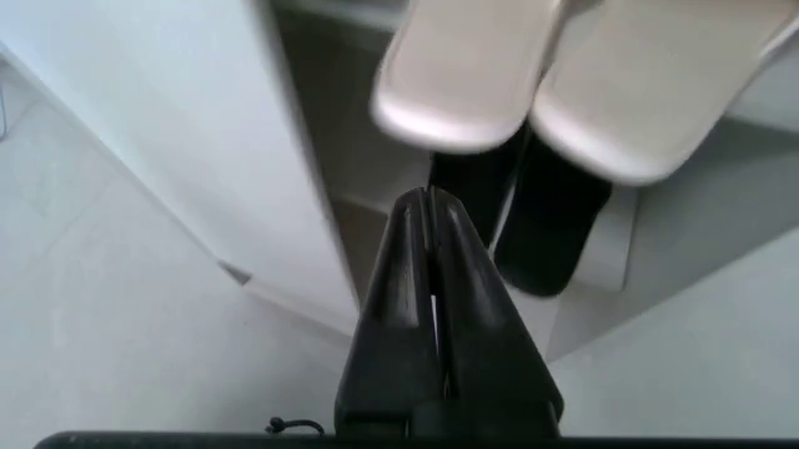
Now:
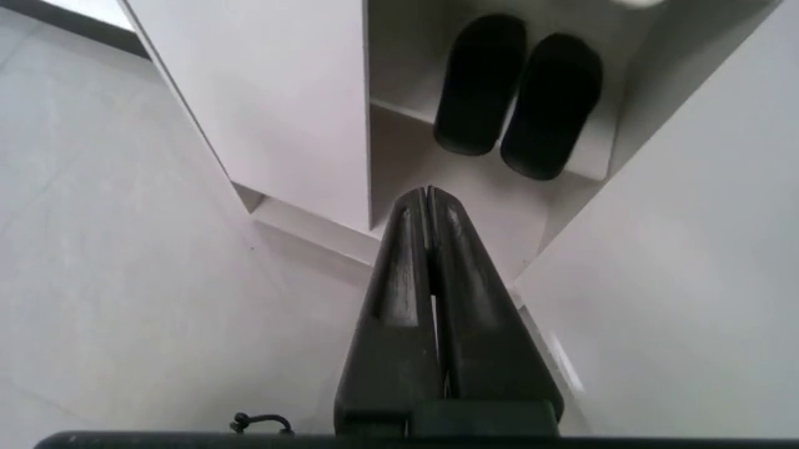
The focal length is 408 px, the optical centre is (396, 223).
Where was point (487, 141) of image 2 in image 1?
[484, 239]
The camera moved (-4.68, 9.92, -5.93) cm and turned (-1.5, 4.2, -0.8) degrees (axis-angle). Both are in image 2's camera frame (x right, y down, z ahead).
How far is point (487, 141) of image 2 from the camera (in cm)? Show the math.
In image 1: (484, 239)
Lens distortion: small
With the camera's turn undone = (484, 239) rotated by (1.5, -4.2, 0.8) degrees = (453, 229)
Shift in y = 229 - 141 = 88 px
Pixels from centre = 229 - 223 = 6 px
Depth = (focal length × move down - pixels from centre × move ahead) / shift = (408 × 9.92 - 6 × (-5.93)) / 88 = (4047.36 - (-35.58)) / 88 = 4082.94 / 88 = 46.4 cm
